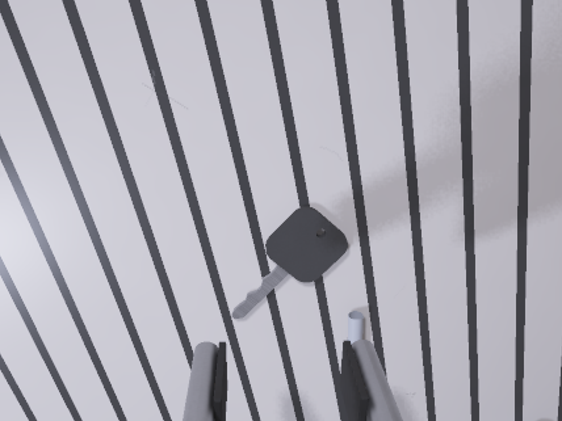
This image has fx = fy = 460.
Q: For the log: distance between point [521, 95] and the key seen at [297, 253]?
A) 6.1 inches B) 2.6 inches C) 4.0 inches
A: C)
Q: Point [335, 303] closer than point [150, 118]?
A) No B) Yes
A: A)
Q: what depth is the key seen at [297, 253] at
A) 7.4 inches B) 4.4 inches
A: A)
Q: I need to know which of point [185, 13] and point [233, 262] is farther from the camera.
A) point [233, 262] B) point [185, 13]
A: A)
